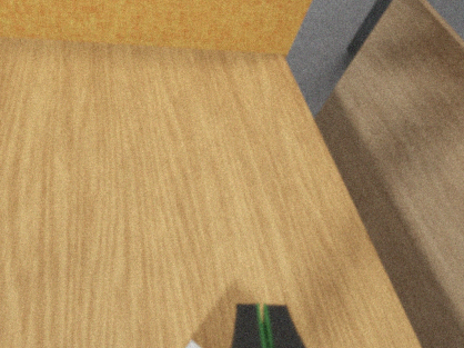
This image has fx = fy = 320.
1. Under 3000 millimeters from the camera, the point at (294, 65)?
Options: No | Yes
Yes
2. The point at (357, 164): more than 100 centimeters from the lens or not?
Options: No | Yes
No
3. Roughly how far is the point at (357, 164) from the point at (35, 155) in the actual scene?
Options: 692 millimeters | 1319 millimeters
692 millimeters
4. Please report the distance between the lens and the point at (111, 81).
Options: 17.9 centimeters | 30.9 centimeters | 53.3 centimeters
53.3 centimeters
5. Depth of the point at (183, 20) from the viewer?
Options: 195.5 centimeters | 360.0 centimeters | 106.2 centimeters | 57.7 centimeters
57.7 centimeters
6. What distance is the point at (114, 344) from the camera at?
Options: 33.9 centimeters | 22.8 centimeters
33.9 centimeters
